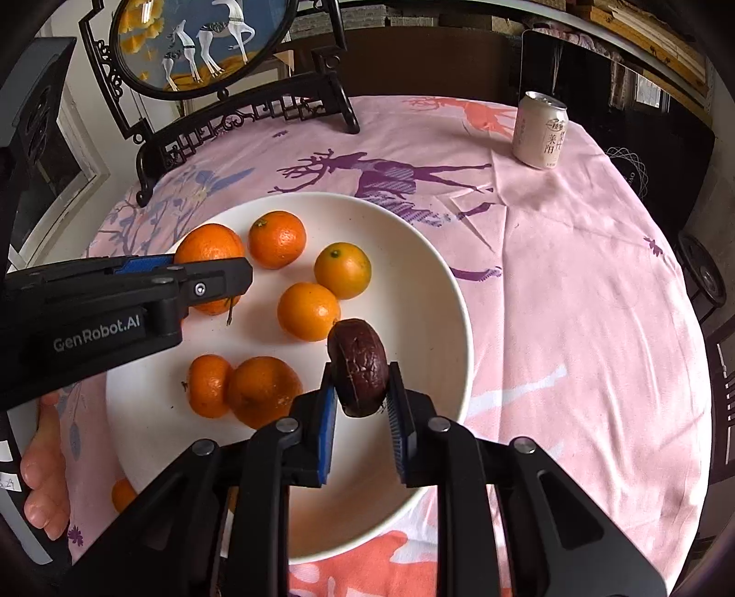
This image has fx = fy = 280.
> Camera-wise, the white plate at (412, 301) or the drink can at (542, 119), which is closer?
the white plate
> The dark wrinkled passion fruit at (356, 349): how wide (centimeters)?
~2.1cm
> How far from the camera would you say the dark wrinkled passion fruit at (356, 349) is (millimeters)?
~103mm
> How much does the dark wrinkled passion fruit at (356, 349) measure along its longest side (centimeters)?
~3.9cm
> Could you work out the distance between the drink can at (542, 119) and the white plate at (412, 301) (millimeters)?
~267mm
